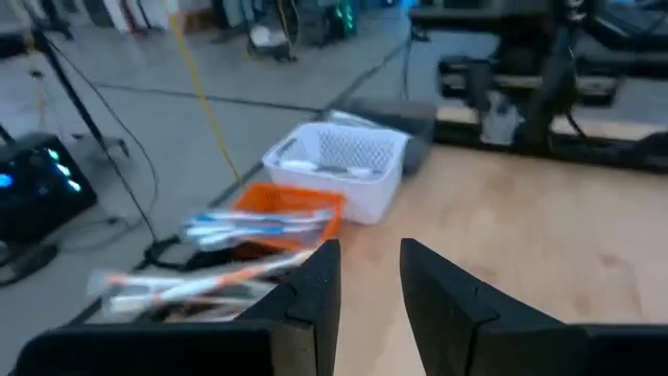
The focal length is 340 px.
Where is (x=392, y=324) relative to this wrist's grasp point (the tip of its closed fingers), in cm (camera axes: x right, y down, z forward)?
(5.2, 12.7, 26.2)

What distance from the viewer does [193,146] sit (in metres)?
2.669

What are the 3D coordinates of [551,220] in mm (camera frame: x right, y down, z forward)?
(301, 41, 469)

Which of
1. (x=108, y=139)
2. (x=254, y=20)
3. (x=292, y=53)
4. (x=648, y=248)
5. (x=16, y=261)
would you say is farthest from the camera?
(x=254, y=20)

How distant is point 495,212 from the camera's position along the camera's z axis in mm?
495

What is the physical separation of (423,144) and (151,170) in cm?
238.4

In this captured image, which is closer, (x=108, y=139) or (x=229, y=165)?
(x=229, y=165)

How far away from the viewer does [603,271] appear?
0.395 meters

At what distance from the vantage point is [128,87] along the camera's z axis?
13.584ft

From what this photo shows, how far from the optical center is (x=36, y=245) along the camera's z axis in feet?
6.065

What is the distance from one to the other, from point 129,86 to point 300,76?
219.2 cm

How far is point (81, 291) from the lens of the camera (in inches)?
61.70

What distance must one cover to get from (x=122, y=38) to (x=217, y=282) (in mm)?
7136

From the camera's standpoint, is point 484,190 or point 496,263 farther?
point 484,190

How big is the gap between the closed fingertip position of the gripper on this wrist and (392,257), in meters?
0.351

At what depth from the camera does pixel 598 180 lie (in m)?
0.528

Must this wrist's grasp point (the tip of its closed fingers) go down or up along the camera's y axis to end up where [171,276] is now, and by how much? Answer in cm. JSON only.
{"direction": "down", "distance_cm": 7.6}

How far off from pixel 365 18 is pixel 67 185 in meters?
4.991

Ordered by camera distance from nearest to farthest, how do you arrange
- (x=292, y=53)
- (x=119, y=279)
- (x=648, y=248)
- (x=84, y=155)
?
(x=119, y=279) < (x=648, y=248) < (x=84, y=155) < (x=292, y=53)

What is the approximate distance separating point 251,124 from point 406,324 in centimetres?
274.5

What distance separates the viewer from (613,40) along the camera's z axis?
2.584ft

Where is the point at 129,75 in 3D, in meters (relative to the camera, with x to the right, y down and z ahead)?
(-2.805, -1.568, 4.542)

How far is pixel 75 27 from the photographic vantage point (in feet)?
20.390

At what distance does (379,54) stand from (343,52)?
1.709 ft

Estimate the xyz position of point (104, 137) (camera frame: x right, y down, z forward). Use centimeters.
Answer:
(-195.0, -45.5, 281.7)

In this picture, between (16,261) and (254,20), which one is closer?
(16,261)

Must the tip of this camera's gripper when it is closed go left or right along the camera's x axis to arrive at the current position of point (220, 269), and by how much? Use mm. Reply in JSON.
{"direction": "left", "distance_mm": 137}
